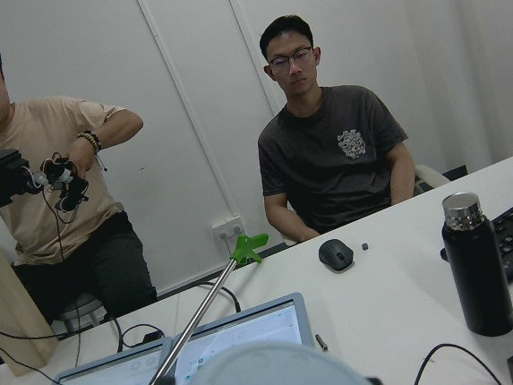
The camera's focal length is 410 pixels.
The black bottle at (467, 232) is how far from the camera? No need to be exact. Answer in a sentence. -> The distance between the lens and the black bottle at (467, 232) is 592mm.
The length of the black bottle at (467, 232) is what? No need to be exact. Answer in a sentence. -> A ruler laid along the black bottle at (467, 232) would read about 230mm.
